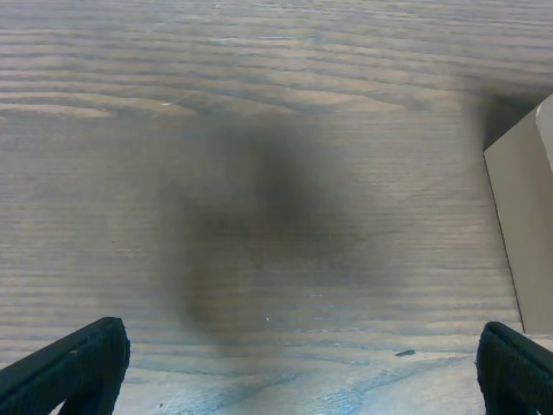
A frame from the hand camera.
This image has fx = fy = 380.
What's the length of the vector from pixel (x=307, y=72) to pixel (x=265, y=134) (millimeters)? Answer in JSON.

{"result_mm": 66}

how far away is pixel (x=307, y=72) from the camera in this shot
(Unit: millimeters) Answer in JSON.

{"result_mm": 300}

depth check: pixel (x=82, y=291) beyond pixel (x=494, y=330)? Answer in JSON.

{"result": true}

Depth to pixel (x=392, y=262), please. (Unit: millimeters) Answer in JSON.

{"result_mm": 252}

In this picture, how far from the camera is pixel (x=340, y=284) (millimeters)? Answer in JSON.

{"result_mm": 247}

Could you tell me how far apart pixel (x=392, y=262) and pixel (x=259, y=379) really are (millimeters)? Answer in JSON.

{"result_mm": 114}

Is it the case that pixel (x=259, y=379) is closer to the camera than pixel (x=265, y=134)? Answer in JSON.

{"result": true}

